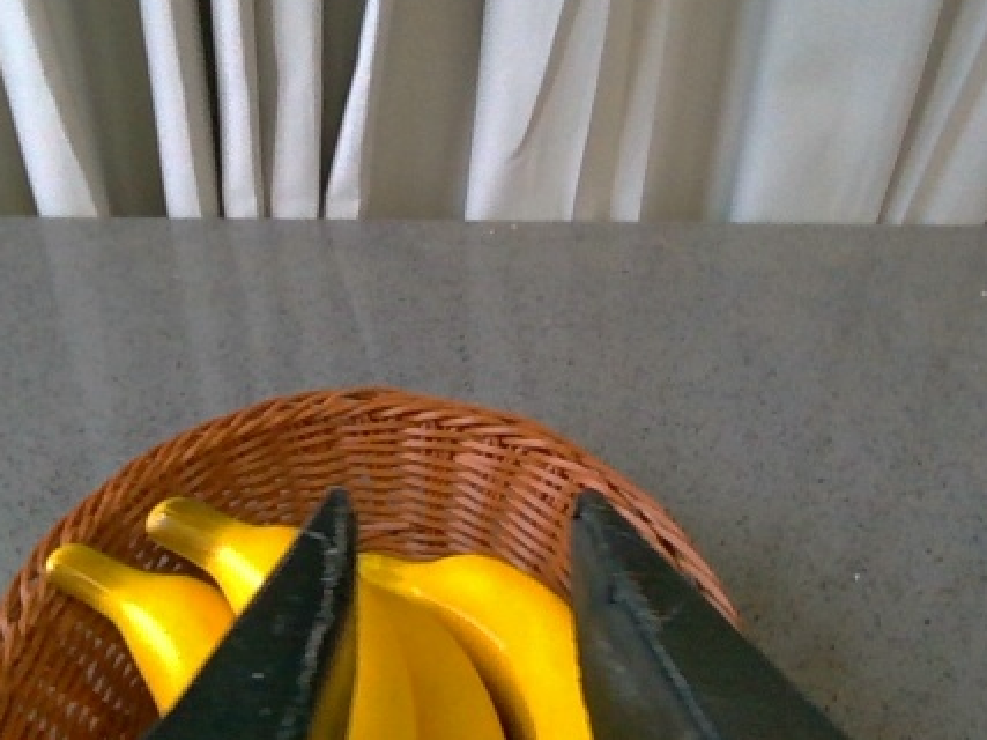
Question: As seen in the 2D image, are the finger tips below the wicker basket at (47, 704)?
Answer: No

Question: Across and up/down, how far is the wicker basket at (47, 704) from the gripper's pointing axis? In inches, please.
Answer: Left by 4.7 in, then down by 7.5 in

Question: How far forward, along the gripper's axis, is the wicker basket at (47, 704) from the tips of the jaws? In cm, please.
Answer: 11.6 cm

